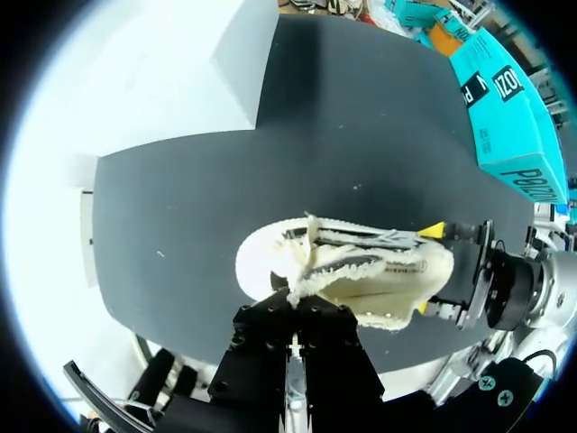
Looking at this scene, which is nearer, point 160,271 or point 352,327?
point 352,327

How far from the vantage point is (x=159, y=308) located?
0.805 ft

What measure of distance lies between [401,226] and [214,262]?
253 millimetres

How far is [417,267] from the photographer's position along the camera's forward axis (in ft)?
0.626

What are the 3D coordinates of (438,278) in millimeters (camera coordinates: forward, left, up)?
(184, -186, -73)

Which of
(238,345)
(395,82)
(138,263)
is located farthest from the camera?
(138,263)

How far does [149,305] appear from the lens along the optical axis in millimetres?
246

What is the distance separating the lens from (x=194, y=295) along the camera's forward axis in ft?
0.786

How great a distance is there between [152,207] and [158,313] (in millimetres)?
186

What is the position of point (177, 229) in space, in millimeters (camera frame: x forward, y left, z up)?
(234, 165, -11)

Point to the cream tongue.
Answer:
(311, 262)

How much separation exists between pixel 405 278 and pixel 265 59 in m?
0.349

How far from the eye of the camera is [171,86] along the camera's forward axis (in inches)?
3.85

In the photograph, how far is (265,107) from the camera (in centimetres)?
21.9

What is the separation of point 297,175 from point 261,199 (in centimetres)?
5.2

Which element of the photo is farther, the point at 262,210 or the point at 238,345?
the point at 262,210

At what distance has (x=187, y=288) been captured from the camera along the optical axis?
23.9 cm

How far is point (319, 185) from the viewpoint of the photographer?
22.4 cm
